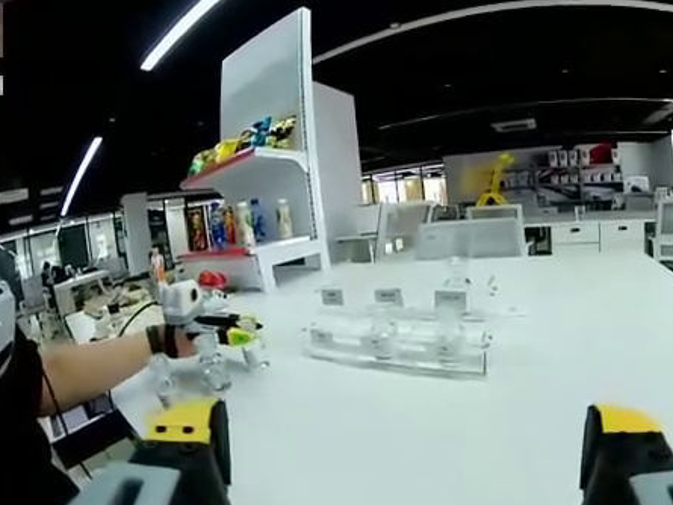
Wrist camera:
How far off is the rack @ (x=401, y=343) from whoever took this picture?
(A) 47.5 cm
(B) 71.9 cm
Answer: (A)
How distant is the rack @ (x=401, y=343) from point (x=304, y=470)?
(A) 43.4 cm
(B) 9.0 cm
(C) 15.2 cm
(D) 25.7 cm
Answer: (D)
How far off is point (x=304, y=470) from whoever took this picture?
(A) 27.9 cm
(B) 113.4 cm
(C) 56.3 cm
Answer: (A)
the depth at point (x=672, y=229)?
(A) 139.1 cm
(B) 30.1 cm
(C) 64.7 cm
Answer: (A)
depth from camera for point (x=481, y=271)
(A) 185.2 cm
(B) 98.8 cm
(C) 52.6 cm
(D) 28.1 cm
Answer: (B)
